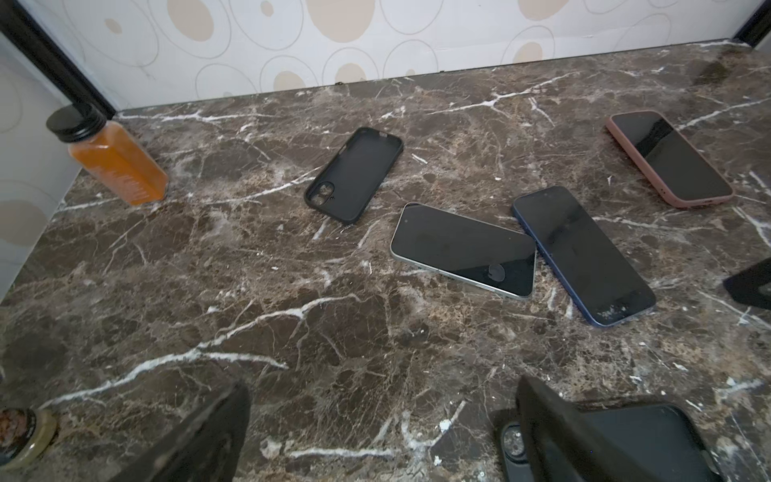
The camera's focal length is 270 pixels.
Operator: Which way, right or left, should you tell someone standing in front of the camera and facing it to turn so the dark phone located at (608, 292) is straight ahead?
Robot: Left.
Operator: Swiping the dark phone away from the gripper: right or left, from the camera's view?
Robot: Right.
